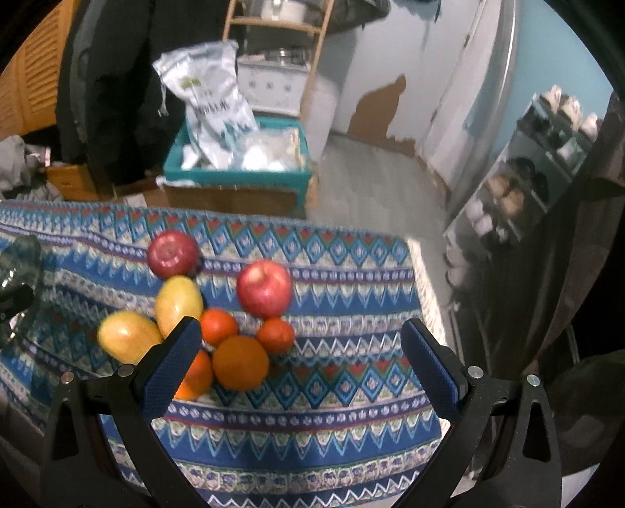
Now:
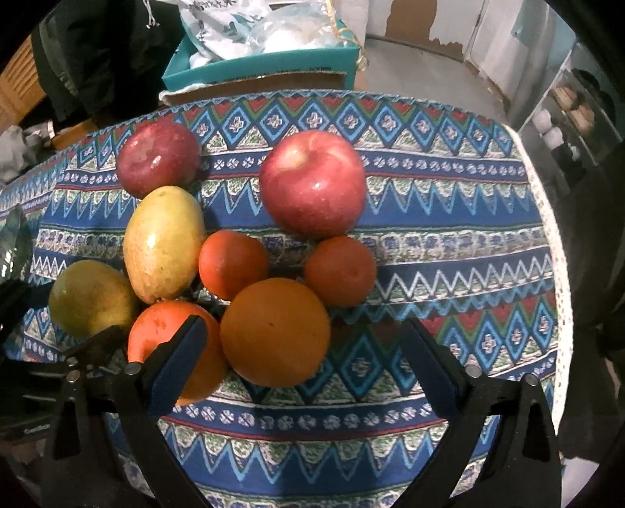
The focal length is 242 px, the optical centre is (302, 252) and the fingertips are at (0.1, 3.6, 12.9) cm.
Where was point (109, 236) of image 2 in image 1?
[128, 294]
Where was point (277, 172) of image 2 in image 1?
[246, 283]
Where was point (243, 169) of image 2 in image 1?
[224, 271]
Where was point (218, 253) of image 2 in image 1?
[211, 322]
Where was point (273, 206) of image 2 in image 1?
[243, 301]
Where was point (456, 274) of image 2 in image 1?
[348, 342]
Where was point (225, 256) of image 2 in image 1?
[215, 324]
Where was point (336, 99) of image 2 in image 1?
[285, 229]
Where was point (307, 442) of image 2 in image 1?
[256, 432]
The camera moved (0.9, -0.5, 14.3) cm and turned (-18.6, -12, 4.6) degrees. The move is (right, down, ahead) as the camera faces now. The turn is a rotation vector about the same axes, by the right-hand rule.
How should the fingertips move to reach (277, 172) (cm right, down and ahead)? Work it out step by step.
Match in image 1: (246, 283)
Lens distortion: too large to triangulate
Depth: about 13.8 cm
Right of the camera: about -1.5 cm
Down from the camera: about -4.8 cm
From the fingertips = (right, down, depth) - fingertips = (-1.5, -4.8, 13.8) - (0.1, 3.6, 12.9) = (-1.6, -8.4, 0.9) cm
If I closed now, would that point be between the fingertips? no
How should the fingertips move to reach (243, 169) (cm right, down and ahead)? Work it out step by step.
Match in image 1: (224, 271)
Lens distortion: small
Corrected for the turn = (224, 271) rotated by (18.6, 12, -4.6) degrees = (275, 196)
Shift in x = 275 - 243 = 32 px
Pixels from centre = 275 - 302 = -27 px
Depth = (focal length * move right - pixels from centre * move ahead) / shift = (242 * 0.9 - (-27) * 14.3) / 32 = (217.8 - (-386.1)) / 32 = 603.9 / 32 = 18.9 cm
Right of the camera: about -4.9 cm
Down from the camera: about -6.9 cm
From the fingertips = (right, down, depth) - fingertips = (-4.9, -6.9, 18.9) - (0.1, 3.6, 12.9) = (-5.0, -10.5, 6.0) cm
If I closed now, would that point be between the fingertips? no
